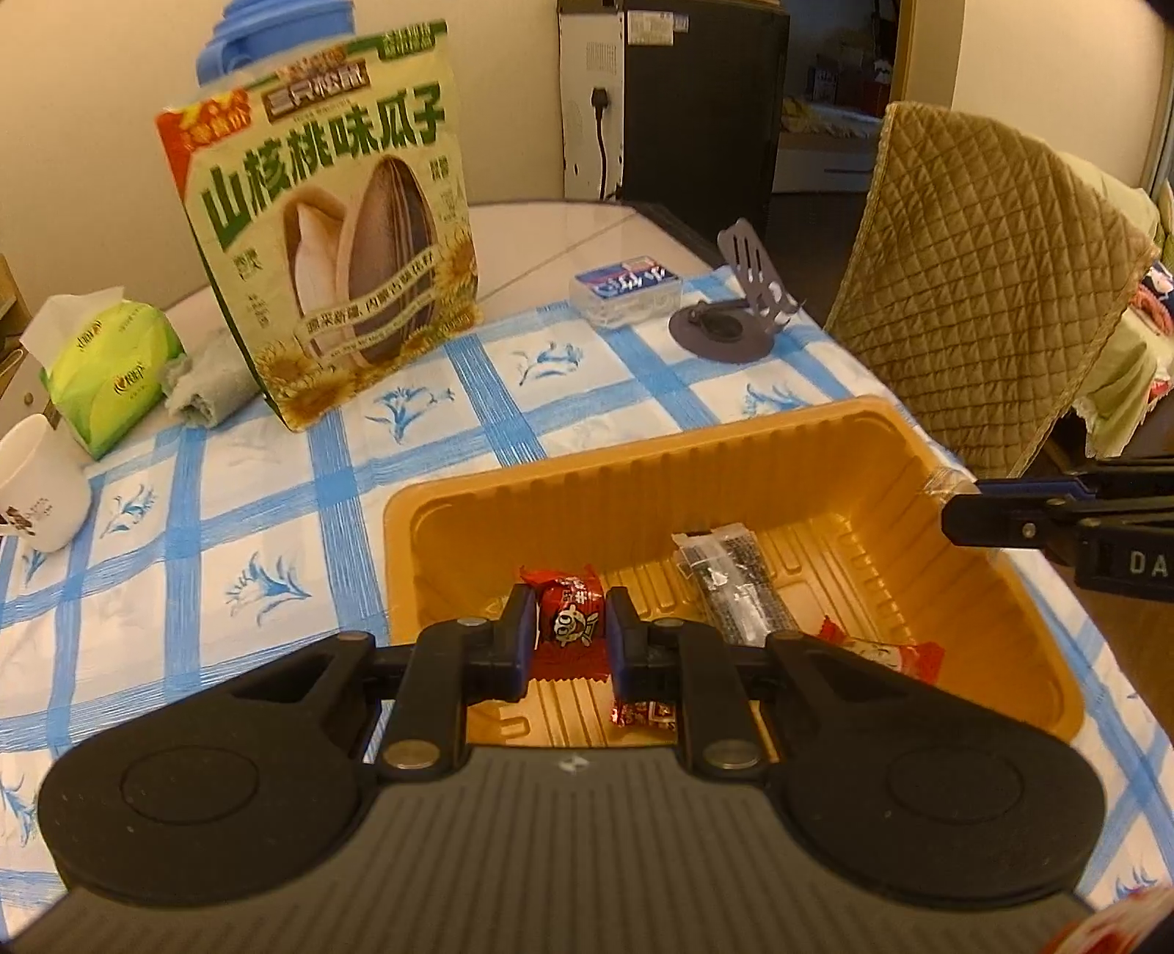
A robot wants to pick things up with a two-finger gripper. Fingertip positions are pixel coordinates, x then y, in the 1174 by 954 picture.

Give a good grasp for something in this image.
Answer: [[561, 290], [610, 339]]

